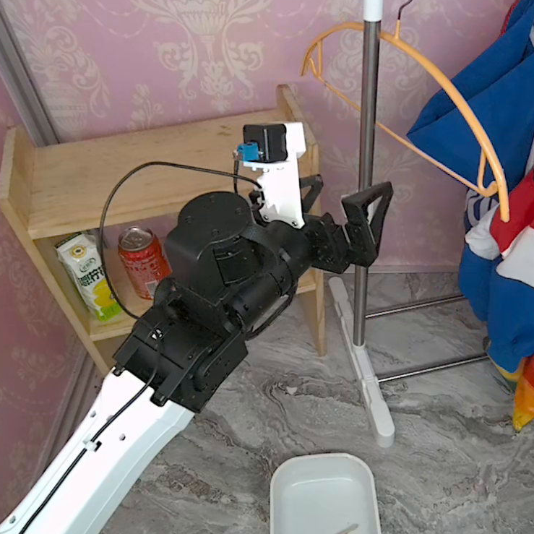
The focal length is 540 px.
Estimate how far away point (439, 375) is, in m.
1.04
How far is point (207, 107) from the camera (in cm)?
96.5
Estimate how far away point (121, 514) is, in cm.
88.8
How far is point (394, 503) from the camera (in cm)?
89.1
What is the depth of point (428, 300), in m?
1.17
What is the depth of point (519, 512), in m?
0.88
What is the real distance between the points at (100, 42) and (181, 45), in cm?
13.3
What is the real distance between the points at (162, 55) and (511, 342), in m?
0.73
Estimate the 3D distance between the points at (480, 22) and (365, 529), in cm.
81.0
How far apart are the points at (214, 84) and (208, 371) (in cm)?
68.1
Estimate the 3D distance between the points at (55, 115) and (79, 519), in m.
0.84
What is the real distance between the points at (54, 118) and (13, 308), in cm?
35.6
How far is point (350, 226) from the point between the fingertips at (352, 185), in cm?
9.7
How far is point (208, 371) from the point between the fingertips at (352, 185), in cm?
26.0
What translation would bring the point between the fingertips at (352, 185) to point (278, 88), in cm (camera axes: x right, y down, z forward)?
-10.7, -20.7, 24.1
